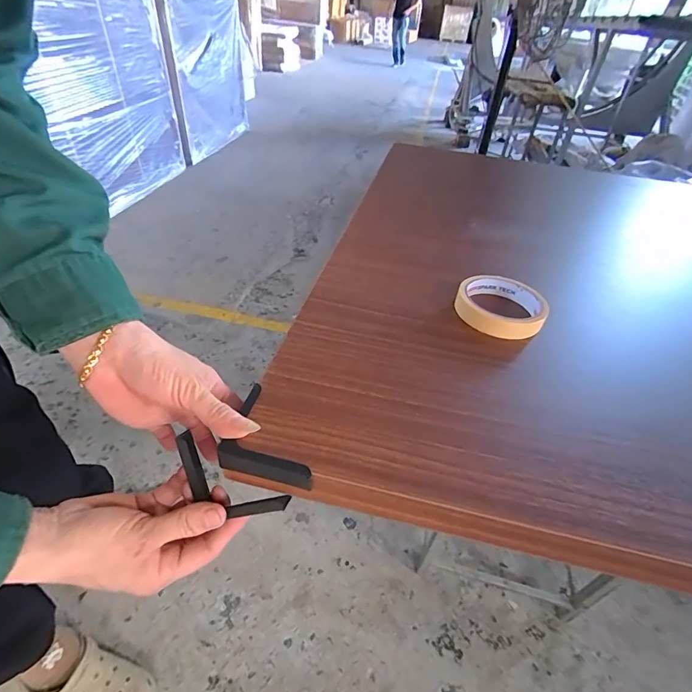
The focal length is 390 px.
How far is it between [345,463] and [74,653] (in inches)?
26.32

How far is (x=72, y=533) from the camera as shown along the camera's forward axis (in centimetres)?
24.4

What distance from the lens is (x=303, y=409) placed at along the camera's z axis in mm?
300

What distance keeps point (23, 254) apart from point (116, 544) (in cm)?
18.9

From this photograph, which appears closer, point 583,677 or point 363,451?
point 363,451

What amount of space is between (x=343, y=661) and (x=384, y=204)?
31.38 inches

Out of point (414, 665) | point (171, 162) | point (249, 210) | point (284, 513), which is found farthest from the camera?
point (171, 162)

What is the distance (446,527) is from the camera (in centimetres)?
25.8

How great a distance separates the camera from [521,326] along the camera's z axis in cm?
37.2

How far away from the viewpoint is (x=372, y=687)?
2.149 ft

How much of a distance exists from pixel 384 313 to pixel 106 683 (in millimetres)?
713

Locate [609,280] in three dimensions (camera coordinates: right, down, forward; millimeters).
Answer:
(902, -225, 1326)

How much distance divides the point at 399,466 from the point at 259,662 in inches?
25.29

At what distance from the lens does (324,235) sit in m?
2.089

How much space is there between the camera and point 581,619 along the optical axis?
0.761m

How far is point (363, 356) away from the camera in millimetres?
349

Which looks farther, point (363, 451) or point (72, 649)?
point (72, 649)

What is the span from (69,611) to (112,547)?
674 millimetres

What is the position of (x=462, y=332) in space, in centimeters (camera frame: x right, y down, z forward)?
(11.9, -1.4, 39.7)

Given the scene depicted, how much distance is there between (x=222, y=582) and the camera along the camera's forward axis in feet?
2.480

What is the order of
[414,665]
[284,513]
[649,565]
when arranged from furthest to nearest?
[284,513]
[414,665]
[649,565]

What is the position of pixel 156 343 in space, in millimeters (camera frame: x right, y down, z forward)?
(-131, -2, 270)

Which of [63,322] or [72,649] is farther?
[72,649]
